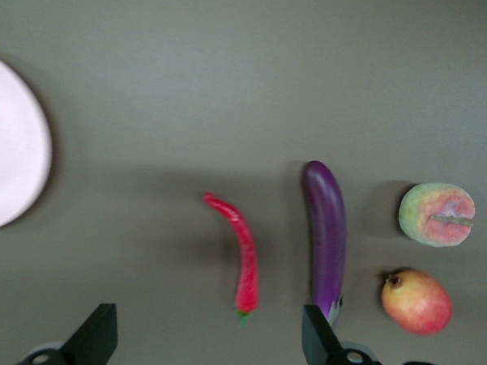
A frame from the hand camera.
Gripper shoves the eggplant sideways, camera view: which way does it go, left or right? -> right
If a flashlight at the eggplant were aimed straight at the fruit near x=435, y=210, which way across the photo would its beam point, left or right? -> right
